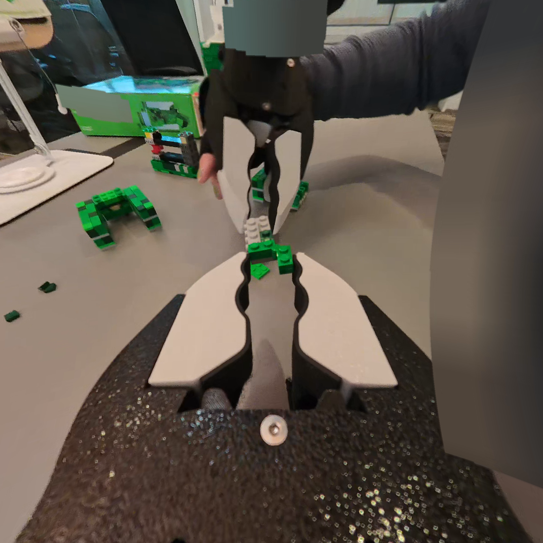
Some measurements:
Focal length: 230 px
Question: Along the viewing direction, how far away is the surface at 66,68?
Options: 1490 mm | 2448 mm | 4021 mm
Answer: 2448 mm

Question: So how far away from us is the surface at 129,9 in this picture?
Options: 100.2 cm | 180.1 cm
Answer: 100.2 cm

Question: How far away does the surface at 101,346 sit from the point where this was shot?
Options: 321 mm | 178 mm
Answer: 178 mm

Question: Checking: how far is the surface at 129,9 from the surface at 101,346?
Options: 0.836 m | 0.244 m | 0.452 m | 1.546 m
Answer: 1.546 m

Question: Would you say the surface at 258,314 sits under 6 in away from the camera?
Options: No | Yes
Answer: No

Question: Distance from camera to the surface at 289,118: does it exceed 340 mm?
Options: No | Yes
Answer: No

